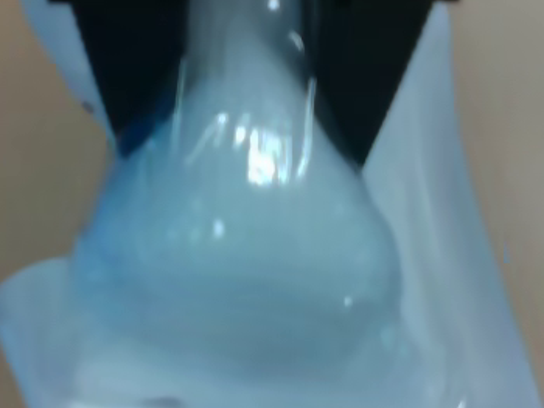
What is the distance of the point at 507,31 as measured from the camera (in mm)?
397

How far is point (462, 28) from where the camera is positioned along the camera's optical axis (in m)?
0.393

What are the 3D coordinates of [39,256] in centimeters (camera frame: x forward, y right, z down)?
(31.0, -7.6, 1.7)

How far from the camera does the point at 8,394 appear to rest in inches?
11.31

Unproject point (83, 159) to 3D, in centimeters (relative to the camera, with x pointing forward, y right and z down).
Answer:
(32.9, -6.5, -1.5)

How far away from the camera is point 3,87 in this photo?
0.335 metres

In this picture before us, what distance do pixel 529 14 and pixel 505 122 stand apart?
55 millimetres

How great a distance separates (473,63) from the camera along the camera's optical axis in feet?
1.266

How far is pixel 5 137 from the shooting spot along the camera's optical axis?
326mm

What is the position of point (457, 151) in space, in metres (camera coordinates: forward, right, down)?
(0.361, 0.068, -0.019)

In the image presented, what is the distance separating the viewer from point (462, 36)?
391mm

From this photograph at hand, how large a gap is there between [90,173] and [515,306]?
6.07 inches

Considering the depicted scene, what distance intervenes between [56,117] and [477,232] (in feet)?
0.507

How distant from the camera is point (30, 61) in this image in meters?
0.342

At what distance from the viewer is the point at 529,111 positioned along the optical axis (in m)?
0.381
